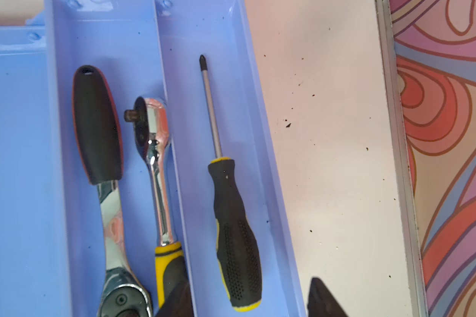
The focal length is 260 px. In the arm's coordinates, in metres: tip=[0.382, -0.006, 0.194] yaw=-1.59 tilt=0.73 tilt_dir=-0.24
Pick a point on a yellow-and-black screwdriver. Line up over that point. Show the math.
Yellow-and-black screwdriver: at (236, 232)
Spot straight below the gripper: (224, 266)
Error right in the picture ≈ 0.007 m
Error up in the picture ≈ 0.018 m
Picture right, in the arm's axes = (cos(yaw), sin(yaw)) = (cos(-1.59), sin(-1.59)) = (-0.019, -1.000)
Picture up, in the arm's axes = (-sin(yaw), cos(yaw)) = (1.000, -0.019)
Move = error right × picture right + error up × picture up = 0.007 × (-0.019, -1.000) + 0.018 × (1.000, -0.019) = (0.018, -0.007) m
New position = tip + move = (0.382, -0.006) + (0.018, -0.007) = (0.400, -0.013) m
Distance to move = √(0.018² + (-0.007)²) = 0.019 m
Already lined up (within 0.02 m)? 0.019 < 0.02, so yes
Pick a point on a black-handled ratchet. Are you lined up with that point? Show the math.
Black-handled ratchet: at (98, 126)
Spot straight below the gripper: (224, 266)
Error right in the picture ≈ -0.073 m
Error up in the picture ≈ 0.073 m
Picture right, in the arm's axes = (cos(yaw), sin(yaw)) = (cos(-1.59), sin(-1.59)) = (-0.019, -1.000)
Picture up, in the arm's axes = (-sin(yaw), cos(yaw)) = (1.000, -0.019)
Move = error right × picture right + error up × picture up = -0.073 × (-0.019, -1.000) + 0.073 × (1.000, -0.019) = (0.074, 0.072) m
New position = tip + move = (0.382, -0.006) + (0.074, 0.072) = (0.456, 0.066) m
Distance to move = √(0.074² + 0.072²) = 0.103 m
Lined up (within 0.02 m)? 0.103 ≥ 0.02, so no
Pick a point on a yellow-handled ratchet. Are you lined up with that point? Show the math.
Yellow-handled ratchet: at (157, 165)
Spot straight below the gripper: (224, 266)
Error right in the picture ≈ -0.040 m
Error up in the picture ≈ 0.053 m
Picture right, in the arm's axes = (cos(yaw), sin(yaw)) = (cos(-1.59), sin(-1.59)) = (-0.019, -1.000)
Picture up, in the arm's axes = (-sin(yaw), cos(yaw)) = (1.000, -0.019)
Move = error right × picture right + error up × picture up = -0.040 × (-0.019, -1.000) + 0.053 × (1.000, -0.019) = (0.054, 0.039) m
New position = tip + move = (0.382, -0.006) + (0.054, 0.039) = (0.436, 0.033) m
Distance to move = √(0.054² + 0.039²) = 0.067 m
Lined up (within 0.02 m)? 0.067 ≥ 0.02, so no
